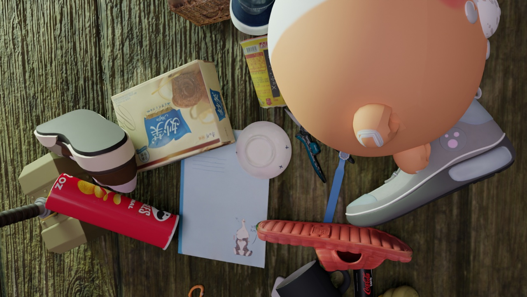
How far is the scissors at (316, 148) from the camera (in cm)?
64.5
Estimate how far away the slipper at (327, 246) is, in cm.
61.3
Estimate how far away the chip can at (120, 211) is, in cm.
69.5
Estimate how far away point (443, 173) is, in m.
0.533
